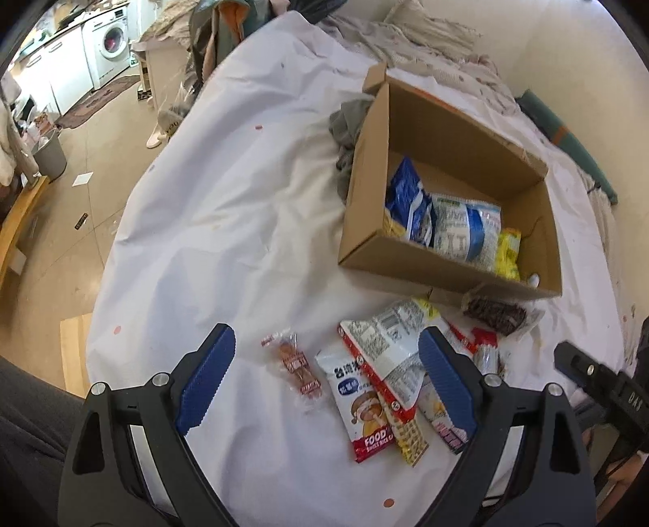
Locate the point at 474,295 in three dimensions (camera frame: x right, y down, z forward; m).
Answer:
(0.154, 0.037, 0.224)

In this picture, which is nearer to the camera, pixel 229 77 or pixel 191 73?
pixel 229 77

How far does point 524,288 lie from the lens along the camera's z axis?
19.3cm

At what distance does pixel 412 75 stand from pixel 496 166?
0.627 metres

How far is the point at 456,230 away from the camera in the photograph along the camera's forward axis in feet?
0.823

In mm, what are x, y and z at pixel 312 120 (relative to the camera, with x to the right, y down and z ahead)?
(-20, -221, 351)

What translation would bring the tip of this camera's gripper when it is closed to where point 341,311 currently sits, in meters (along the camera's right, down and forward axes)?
(0.015, 0.012, 0.097)

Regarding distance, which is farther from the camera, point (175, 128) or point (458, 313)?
point (175, 128)

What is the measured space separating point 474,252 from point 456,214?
49 mm

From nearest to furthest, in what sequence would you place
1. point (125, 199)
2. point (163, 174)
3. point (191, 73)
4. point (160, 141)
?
point (163, 174)
point (191, 73)
point (125, 199)
point (160, 141)

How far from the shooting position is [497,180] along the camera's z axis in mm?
302

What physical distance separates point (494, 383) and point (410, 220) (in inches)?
8.19

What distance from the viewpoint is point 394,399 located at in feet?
0.548

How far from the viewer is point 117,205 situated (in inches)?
28.69

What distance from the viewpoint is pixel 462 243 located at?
24.7 cm

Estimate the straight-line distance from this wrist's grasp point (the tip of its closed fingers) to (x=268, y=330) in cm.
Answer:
9.2

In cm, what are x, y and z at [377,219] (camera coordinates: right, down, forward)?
(3.4, -2.6, 16.0)

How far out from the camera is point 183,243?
0.221 metres

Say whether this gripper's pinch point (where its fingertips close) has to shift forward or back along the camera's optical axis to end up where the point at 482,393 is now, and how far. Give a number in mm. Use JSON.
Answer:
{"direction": "back", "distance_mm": 70}

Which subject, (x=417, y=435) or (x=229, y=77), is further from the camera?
(x=229, y=77)

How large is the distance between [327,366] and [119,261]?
0.235 m

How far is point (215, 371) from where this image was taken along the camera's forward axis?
0.084 metres

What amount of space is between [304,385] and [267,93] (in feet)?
1.278

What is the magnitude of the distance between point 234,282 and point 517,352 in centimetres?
36.0

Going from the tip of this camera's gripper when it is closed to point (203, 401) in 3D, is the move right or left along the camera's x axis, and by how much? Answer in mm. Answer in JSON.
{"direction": "left", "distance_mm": 43}

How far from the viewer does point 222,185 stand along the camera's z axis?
26.7 centimetres

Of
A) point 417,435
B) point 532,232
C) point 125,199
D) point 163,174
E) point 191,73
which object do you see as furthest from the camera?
point 125,199
